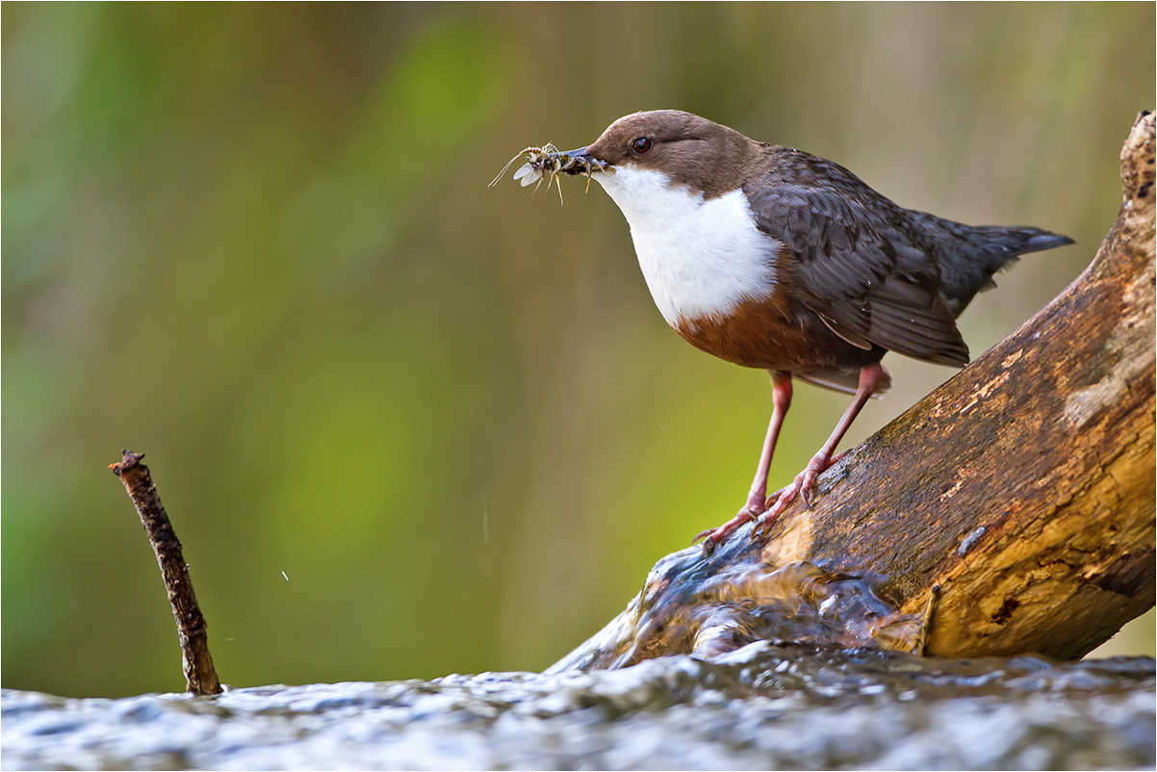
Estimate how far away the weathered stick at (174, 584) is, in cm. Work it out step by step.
Endpoints: (125, 450), (211, 695)
Real span ≈ 6.6 cm
Span in the image = √((211 - 125)² + (695 - 450)²) = 260 px
Focal length ≈ 17080 px
Depth = focal length × real span / span in the image = 17080 × 6.6 / 260 = 433.6 cm
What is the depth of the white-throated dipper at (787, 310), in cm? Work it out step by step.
Endpoints: (516, 174), (1073, 242)
Real span ≈ 14.6 cm
Span in the image = √((1073 - 516)² + (242 - 174)²) = 561 px
Depth = focal length × real span / span in the image = 17080 × 14.6 / 561 = 444.5 cm
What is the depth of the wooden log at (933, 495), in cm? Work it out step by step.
Endpoints: (558, 670), (1153, 113)
Real span ≈ 20.8 cm
Span in the image = √((1153 - 558)² + (670 - 113)²) = 815 px
Depth = focal length × real span / span in the image = 17080 × 20.8 / 815 = 435.9 cm
